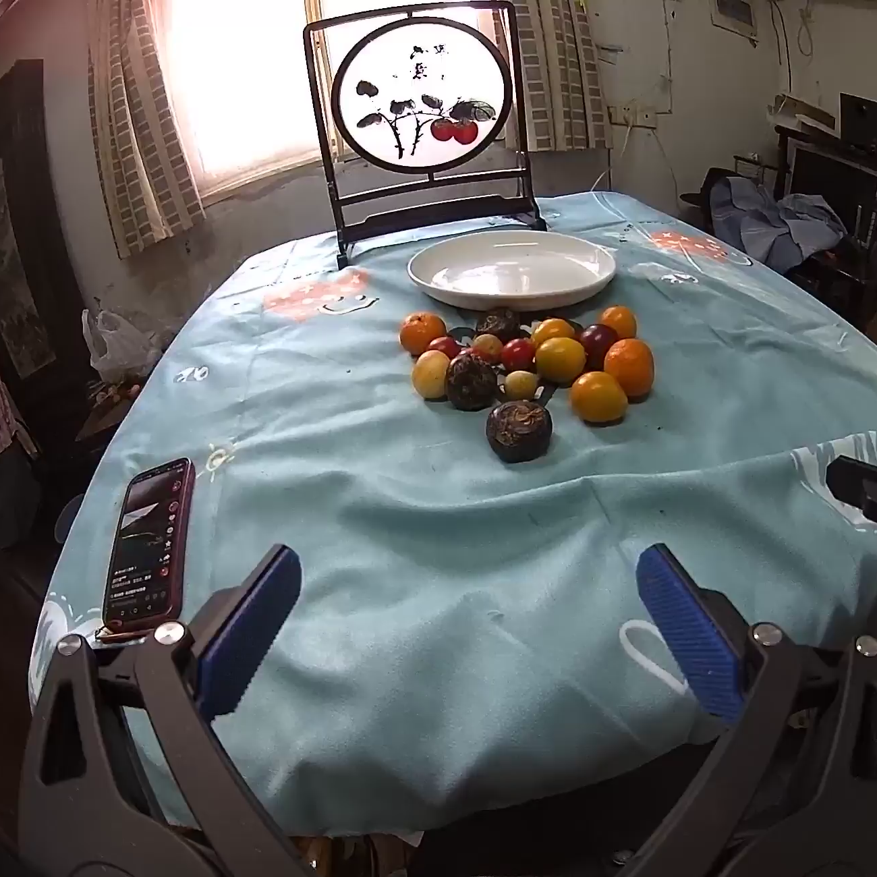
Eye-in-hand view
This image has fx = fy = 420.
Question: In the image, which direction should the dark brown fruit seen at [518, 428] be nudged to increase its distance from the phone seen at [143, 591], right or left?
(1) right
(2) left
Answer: 1

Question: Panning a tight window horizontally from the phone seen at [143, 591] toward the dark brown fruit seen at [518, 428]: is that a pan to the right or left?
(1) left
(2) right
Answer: 2

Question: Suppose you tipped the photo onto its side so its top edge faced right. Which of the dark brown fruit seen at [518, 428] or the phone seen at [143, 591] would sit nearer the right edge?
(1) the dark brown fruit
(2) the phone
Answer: 1

